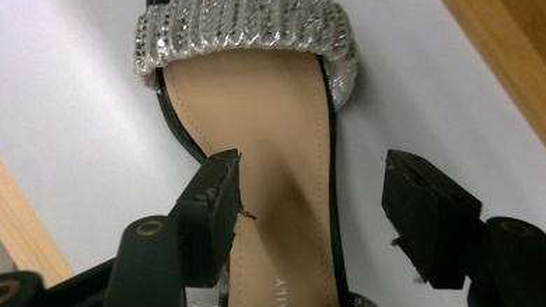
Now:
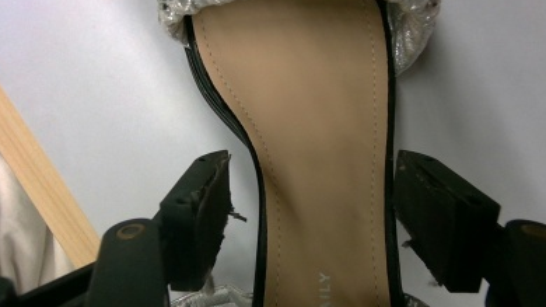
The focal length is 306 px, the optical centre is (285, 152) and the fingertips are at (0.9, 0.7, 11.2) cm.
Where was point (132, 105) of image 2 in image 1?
[108, 145]
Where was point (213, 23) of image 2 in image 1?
[181, 73]
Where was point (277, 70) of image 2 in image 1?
[236, 109]
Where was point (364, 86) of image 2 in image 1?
[308, 119]
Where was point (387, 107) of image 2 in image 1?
[329, 136]
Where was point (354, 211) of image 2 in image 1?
[303, 223]
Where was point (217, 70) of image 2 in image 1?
[185, 111]
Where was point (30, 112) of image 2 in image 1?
[9, 155]
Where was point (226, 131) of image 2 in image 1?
[193, 163]
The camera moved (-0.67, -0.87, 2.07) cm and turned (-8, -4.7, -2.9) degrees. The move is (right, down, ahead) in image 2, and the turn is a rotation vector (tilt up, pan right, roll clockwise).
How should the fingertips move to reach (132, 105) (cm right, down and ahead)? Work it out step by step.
In image 1: (108, 145)
Lens distortion: small
With the camera's turn undone = (108, 145) rotated by (8, 4.7, 2.9) degrees = (139, 95)
Disparity in y = 95 - 105 = -10 px
Pixels from centre = 95 - 152 = -57 px
Depth = (focal length · move down - pixels from centre · move ahead) / disparity = (306 · (-0.87) - (-57) · 2.07) / (-10) = (-266.22 - (-117.99)) / (-10) = -148.23 / (-10) = 14.8 cm
Right of the camera = (x - centre x) · depth / focal length = (132 - 285) · 14.8 / 306 = -7.4 cm
Down from the camera = (y - centre y) · depth / focal length = (105 - 152) · 14.8 / 306 = -2.3 cm
Offset = (right, down, depth) - fingertips = (-7.4, -2.3, 14.8) - (0.9, 0.7, 11.2) = (-8.3, -3.0, 3.6) cm
Would closing now pinch that exact spot? no
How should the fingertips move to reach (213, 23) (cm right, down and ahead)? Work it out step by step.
In image 1: (181, 73)
Lens distortion: small
With the camera's turn undone = (181, 73) rotated by (8, 4.7, 2.9) degrees = (209, 23)
Disparity in x = 209 - 213 = -4 px, too small to triangulate
Depth ≈ 12.0 cm
Right of the camera = (x - centre x) · depth / focal length = (213 - 285) · 12.0 / 306 = -2.8 cm
Down from the camera = (y - centre y) · depth / focal length = (23 - 152) · 12.0 / 306 = -5.1 cm
Offset = (right, down, depth) - fingertips = (-2.8, -5.1, 12.0) - (0.9, 0.7, 11.2) = (-3.7, -5.8, 0.8) cm
Would closing now pinch that exact spot? no
